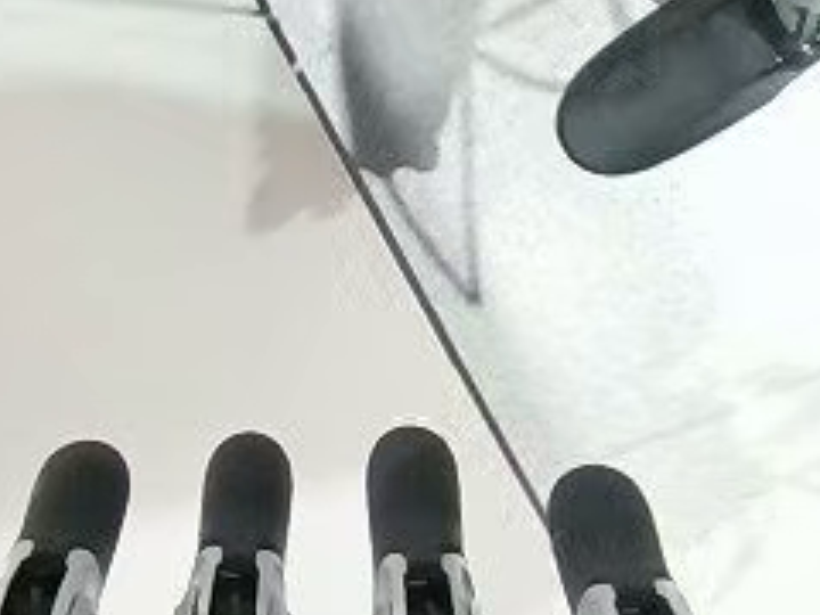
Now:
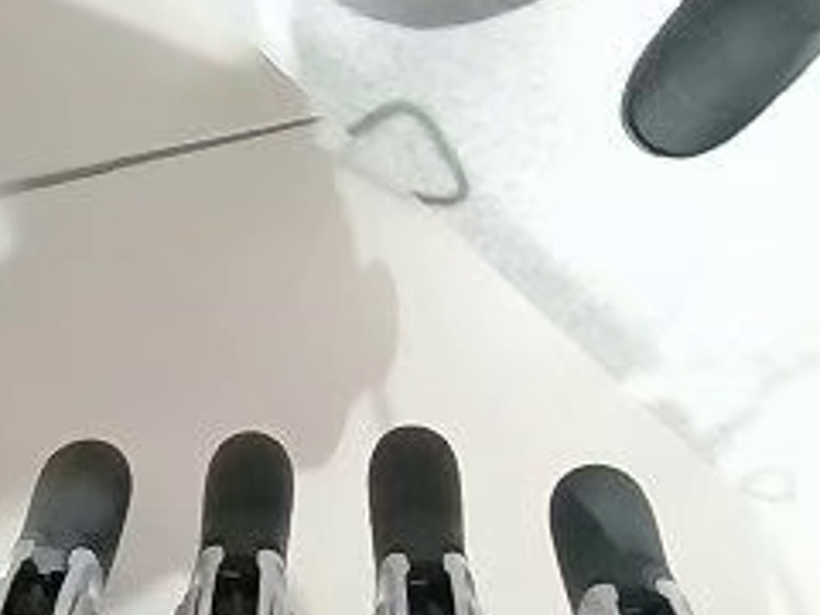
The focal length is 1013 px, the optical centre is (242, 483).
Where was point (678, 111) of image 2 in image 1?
[610, 135]
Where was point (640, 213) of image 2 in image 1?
[545, 213]
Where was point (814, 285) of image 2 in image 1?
[679, 333]
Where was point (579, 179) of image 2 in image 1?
[500, 161]
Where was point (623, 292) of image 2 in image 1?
[508, 283]
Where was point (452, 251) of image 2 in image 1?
[333, 186]
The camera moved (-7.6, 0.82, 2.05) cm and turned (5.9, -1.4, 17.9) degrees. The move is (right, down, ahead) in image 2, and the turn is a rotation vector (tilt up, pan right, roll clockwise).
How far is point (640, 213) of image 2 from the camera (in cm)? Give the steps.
In image 1: (545, 213)
Lens distortion: small
With the camera's turn undone = (545, 213) rotated by (-5.9, 1.4, -17.9) degrees = (483, 238)
Disparity in x = 483 - 640 = -157 px
Pixels from centre = 483 - 242 = 241 px
Depth = (focal length * move right - pixels from centre * move ahead) / disparity = (1013 * (-7.6) - 241 * 2.05) / (-157) = (-7698.8 - 494.05) / (-157) = -8192.85 / (-157) = 52.2 cm
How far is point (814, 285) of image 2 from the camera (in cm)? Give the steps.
In image 1: (679, 333)
Lens distortion: small
With the camera's turn undone = (679, 333) rotated by (-5.9, 1.4, -17.9) degrees = (650, 306)
Disparity in x = 650 - 814 = -164 px
Pixels from centre = 650 - 242 = 408 px
Depth = (focal length * move right - pixels from centre * move ahead) / disparity = (1013 * (-7.6) - 408 * 2.05) / (-164) = (-7698.8 - 836.4) / (-164) = -8535.2 / (-164) = 52.0 cm
